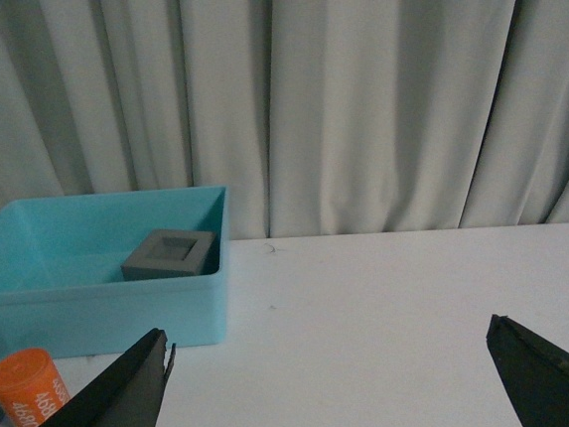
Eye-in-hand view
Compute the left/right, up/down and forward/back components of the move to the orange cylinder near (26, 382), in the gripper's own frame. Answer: Left by 8.3 inches / down by 7.2 inches / forward by 5.4 inches
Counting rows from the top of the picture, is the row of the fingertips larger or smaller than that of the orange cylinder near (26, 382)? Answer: Smaller
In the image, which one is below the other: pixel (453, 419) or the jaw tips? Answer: Pixel (453, 419)
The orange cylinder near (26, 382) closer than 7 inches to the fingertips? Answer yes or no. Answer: No
